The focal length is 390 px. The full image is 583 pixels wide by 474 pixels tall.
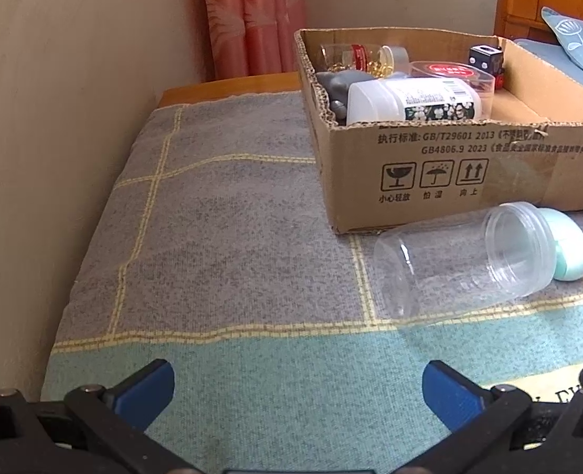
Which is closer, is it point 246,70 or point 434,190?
point 434,190

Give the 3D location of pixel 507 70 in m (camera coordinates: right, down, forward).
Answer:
(0.253, -0.204, 0.384)

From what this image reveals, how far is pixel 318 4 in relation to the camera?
119.9 centimetres

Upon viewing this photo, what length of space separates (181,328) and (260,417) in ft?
0.225

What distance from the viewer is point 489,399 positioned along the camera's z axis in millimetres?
90

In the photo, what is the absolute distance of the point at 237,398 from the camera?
0.174m

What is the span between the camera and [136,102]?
398 mm

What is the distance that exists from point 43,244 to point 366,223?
0.213 metres

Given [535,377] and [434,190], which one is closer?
[535,377]

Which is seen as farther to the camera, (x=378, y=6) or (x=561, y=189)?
(x=378, y=6)

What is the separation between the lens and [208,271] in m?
0.233

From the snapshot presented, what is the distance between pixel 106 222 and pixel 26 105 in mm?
111

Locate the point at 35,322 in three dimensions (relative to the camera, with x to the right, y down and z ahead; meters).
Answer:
(-0.163, 0.050, 0.206)

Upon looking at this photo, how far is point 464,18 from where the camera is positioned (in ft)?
3.939

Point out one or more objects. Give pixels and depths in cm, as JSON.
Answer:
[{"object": "blanket", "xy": [219, 244], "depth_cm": 24.7}]

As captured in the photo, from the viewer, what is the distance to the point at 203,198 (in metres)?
0.281

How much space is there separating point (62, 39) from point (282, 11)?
0.584 m

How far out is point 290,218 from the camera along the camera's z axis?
259 mm
